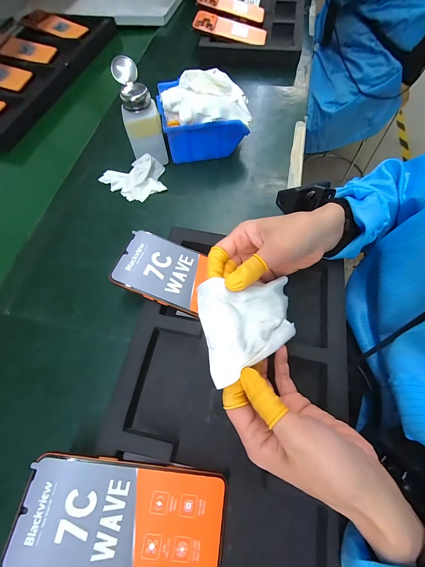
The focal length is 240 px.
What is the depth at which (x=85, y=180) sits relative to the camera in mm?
395

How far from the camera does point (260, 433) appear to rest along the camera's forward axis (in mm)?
184

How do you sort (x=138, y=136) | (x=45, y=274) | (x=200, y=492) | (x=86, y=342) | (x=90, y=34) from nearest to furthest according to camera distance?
(x=200, y=492) < (x=86, y=342) < (x=45, y=274) < (x=138, y=136) < (x=90, y=34)

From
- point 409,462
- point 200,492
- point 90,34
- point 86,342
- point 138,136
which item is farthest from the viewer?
point 90,34

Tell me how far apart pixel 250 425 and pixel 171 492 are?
0.098 meters

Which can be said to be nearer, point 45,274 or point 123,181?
point 45,274

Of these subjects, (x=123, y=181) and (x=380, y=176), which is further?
(x=123, y=181)

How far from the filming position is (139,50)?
2.108 ft

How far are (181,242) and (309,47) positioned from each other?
1.935ft

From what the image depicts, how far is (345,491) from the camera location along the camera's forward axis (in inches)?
5.90

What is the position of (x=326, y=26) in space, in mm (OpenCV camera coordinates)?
(340, -769, 727)

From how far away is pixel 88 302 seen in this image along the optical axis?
314 millimetres

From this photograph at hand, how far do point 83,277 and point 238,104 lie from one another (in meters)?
0.354

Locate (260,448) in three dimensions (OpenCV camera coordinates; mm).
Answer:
(35, 122, 179)

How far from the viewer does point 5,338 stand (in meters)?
0.290

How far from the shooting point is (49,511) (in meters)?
0.191

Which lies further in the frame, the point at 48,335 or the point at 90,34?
the point at 90,34

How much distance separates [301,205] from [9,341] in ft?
1.247

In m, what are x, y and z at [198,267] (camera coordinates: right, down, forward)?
(-0.017, -0.019, 0.291)

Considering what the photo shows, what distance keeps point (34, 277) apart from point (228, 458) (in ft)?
1.053

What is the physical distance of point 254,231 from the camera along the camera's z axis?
0.780 feet

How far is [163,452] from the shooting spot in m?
0.220

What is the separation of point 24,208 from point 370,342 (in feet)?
2.198
